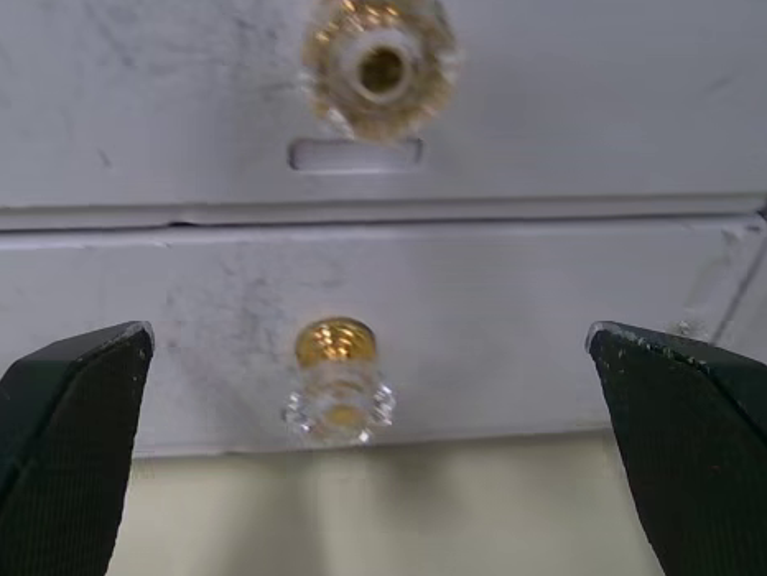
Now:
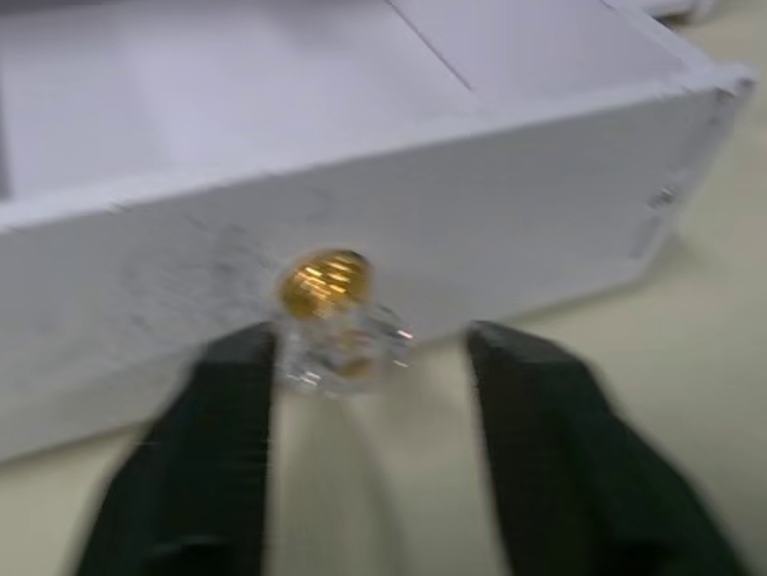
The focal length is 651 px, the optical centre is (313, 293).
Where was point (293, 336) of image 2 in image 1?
moved
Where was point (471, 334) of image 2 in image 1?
on the gripper
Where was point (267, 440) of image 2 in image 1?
on the gripper
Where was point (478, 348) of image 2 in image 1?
on the gripper
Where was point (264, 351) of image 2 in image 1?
on the gripper
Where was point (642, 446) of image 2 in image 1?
on the gripper
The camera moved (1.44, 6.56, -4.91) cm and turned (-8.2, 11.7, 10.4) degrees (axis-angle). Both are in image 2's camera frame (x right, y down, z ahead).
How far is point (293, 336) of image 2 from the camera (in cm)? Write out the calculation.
Same point in image 1: it moved, so can't triangulate
Estimated depth ≈ 10.6 cm
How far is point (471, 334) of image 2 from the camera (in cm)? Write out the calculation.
Same point in image 1: it moves with the camera, so can't triangulate
Estimated depth ≈ 9.6 cm
